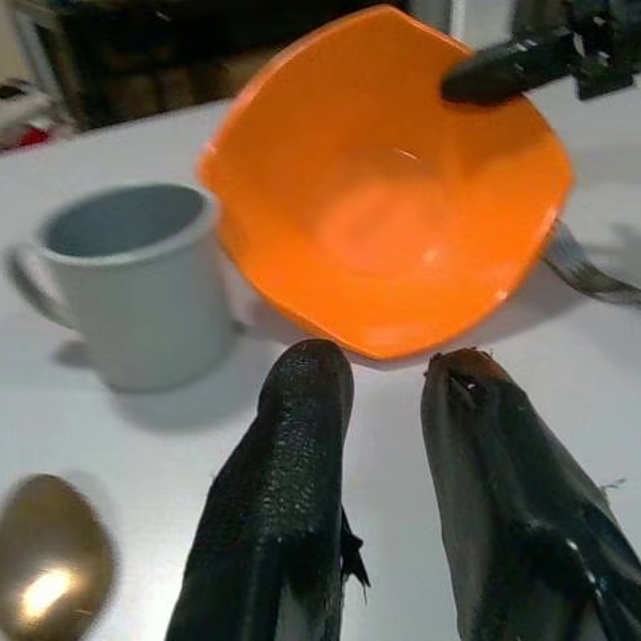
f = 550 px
The orange plate at <391, 210> is approximately 7.6 inches in width.
In the comparison between the gold spoon at <50, 561> and the orange plate at <391, 210>, the closer to the camera is the gold spoon.
The Euclidean distance from the orange plate at <391, 210> to the gold spoon at <50, 561> measures 10.3 inches.
